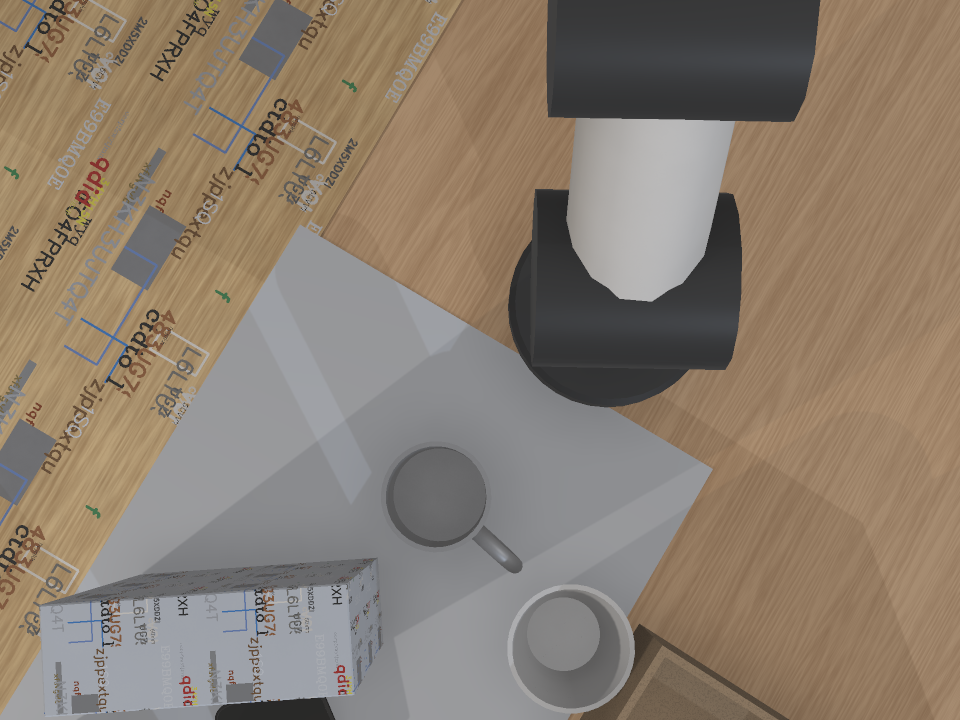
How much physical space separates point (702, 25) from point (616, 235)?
15.0cm

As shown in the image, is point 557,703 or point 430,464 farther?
point 430,464

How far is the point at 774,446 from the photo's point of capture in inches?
37.71

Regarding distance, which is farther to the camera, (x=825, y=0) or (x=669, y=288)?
(x=825, y=0)

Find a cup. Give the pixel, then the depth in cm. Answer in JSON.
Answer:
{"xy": [571, 648], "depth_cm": 94.3}

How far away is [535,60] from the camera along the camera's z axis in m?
0.978

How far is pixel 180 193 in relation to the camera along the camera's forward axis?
1.784 m

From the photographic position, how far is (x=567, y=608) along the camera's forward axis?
37.19 inches

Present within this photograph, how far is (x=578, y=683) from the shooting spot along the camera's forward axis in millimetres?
910

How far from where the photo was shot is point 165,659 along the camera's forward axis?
2.387ft

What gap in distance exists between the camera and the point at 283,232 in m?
1.780

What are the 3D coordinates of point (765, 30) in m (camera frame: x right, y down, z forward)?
(0.119, -0.137, 0.601)

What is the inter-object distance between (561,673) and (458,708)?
7.2 cm

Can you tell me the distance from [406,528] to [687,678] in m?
0.208

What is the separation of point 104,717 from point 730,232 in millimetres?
514

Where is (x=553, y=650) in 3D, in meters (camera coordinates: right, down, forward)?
(0.048, 0.190, 0.942)

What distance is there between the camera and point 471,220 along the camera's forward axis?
96.9 cm

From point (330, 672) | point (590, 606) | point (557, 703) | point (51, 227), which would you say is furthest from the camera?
point (51, 227)
